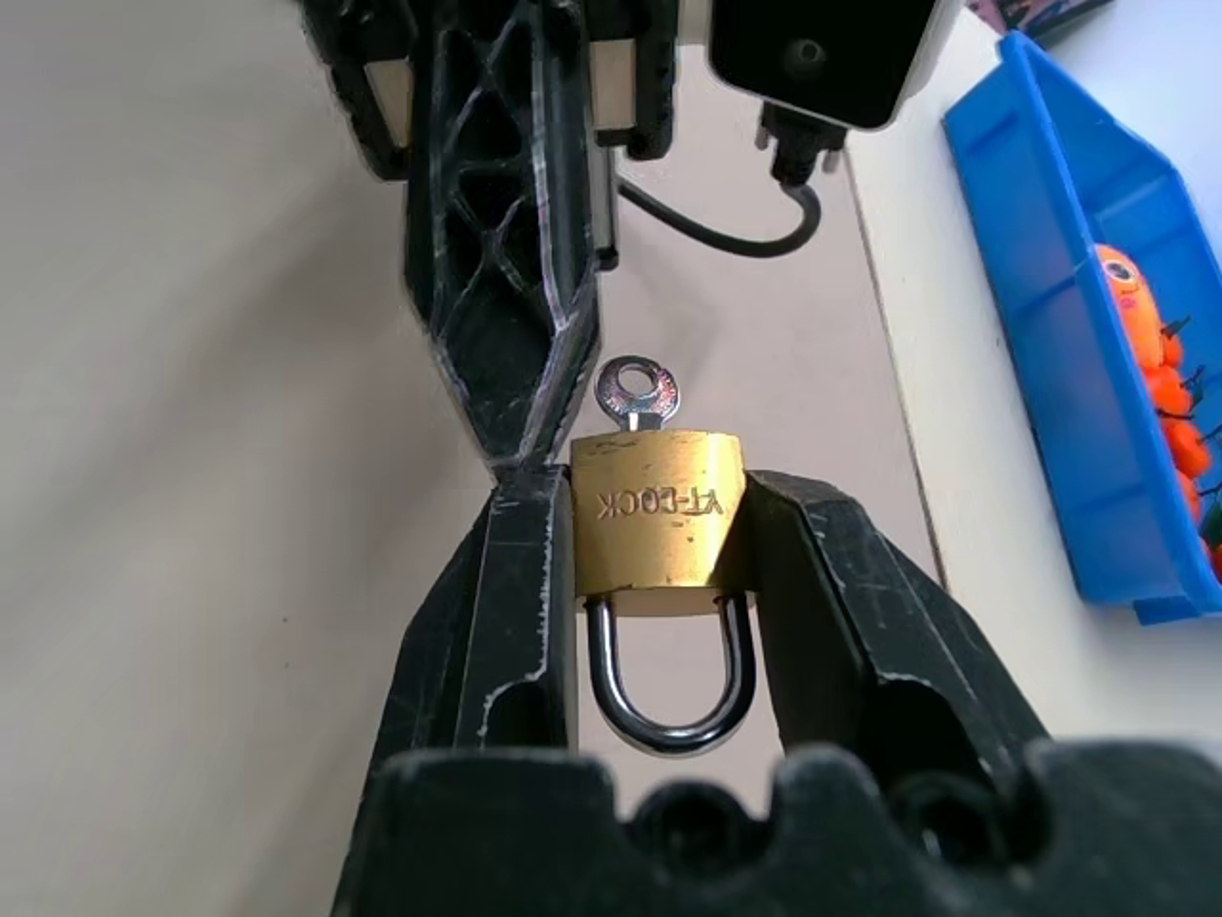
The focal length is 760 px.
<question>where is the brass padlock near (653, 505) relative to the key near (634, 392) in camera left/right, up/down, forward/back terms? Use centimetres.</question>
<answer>right by 0.2, down by 1.6, back by 1.8</answer>
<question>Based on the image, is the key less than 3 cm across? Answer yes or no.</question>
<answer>Yes.</answer>
